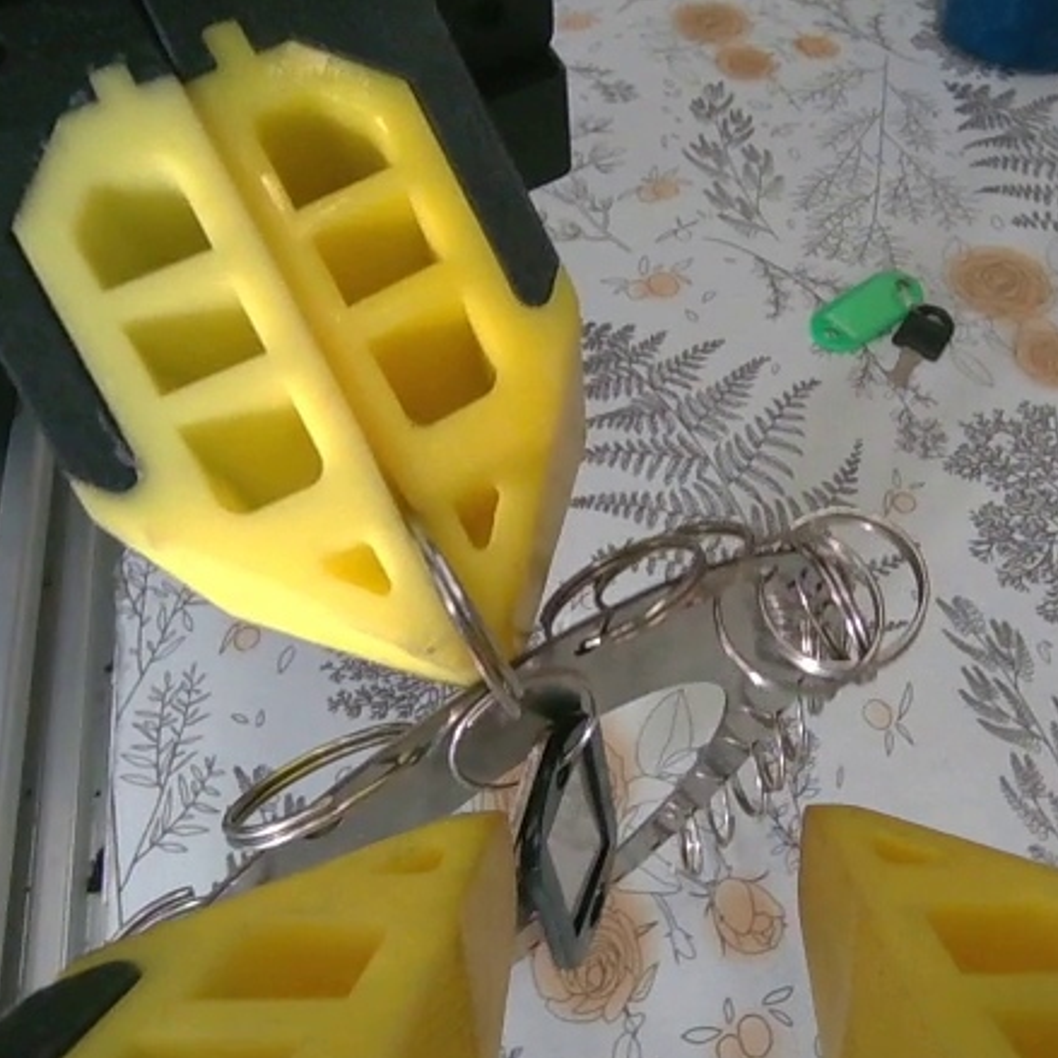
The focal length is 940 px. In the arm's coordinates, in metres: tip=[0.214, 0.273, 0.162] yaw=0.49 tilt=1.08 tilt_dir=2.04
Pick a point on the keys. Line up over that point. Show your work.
Keys: at (871, 312)
Where the gripper would land: (633, 1045)
Offset right in the picture ~ 0.088 m
Offset up in the picture ~ 0.232 m
Picture right, in the arm's axes = (cos(yaw), sin(yaw)) = (cos(0.49), sin(0.49)) = (0.882, 0.471)
Picture up, in the arm's axes = (-sin(yaw), cos(yaw)) = (-0.471, 0.882)
Move = offset right * picture right + offset up * picture up = 0.088 * (0.882, 0.471) + 0.232 * (-0.471, 0.882) = (-0.032, 0.246) m
New position = tip + move = (0.214, 0.273) + (-0.032, 0.246) = (0.182, 0.519) m
Length of the move = sqrt((-0.032)**2 + 0.246**2) = 0.248 m
Lined up before moving (within 0.02 m)? 0.248 >= 0.02, so no
